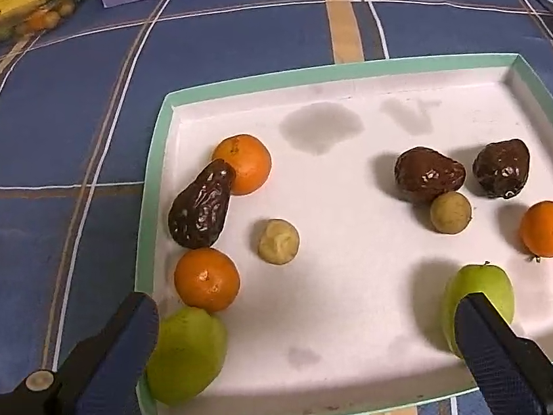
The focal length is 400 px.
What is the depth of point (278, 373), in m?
0.20
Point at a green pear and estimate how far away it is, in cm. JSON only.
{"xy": [184, 354], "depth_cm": 17.3}
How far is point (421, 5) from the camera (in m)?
0.38
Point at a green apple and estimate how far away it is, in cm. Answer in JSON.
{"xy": [489, 277], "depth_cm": 17.9}
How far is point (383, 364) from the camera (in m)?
0.19
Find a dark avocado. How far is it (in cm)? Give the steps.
Pixel: (201, 206)
Endpoints: (175, 197), (227, 210)
Span in the image = sqrt((227 - 175)^2 + (210 - 197)^2) = 54 px
Real span ≈ 3.1 cm
Depth = focal length * real span / span in the image = 400 * 3.1 / 54 = 23.0 cm
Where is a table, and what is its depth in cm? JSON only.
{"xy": [240, 51], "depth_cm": 34.8}
